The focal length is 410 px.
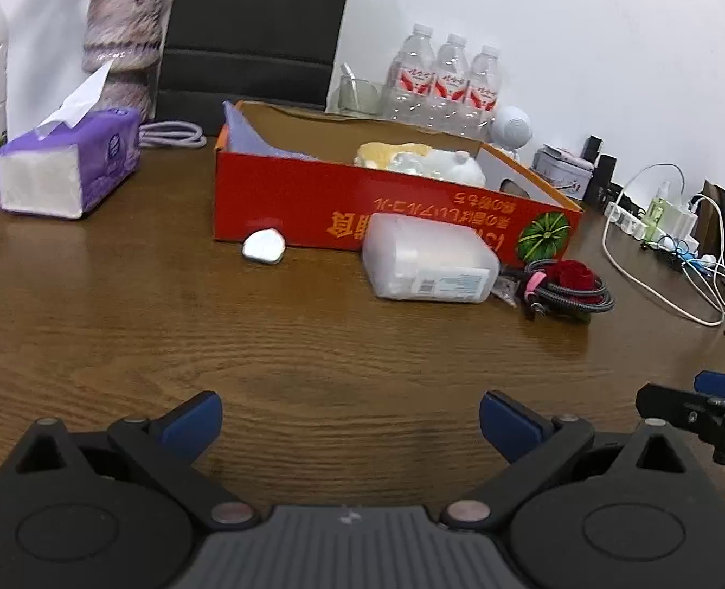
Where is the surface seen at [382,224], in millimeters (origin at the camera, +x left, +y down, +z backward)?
(-14, -49, -282)

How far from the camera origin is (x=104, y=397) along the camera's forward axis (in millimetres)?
160

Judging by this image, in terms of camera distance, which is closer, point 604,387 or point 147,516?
point 147,516

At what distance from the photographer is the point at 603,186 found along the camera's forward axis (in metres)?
0.697

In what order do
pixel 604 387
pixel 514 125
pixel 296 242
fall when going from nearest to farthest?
pixel 604 387, pixel 296 242, pixel 514 125

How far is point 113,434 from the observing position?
3.14 inches

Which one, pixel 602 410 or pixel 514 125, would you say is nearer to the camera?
pixel 602 410

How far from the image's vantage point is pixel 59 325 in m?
0.186

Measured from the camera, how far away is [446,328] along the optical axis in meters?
0.264

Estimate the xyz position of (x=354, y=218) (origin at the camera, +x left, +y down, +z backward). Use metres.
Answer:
(0.006, -0.057, -0.302)

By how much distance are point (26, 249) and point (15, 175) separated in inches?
3.03

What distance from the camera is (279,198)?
28.0cm

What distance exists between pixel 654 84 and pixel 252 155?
3.085ft

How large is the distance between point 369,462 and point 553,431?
0.316 ft

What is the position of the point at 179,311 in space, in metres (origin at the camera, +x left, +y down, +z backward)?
(0.107, 0.010, -0.221)

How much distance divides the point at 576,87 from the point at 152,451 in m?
0.895

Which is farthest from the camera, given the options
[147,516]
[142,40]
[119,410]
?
[142,40]

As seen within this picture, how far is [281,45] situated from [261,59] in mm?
35

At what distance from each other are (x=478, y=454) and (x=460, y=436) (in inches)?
0.54

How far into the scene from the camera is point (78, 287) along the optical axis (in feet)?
0.702

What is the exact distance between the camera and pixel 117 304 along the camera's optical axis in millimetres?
212

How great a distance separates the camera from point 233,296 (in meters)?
0.245

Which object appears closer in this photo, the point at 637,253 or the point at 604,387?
the point at 604,387
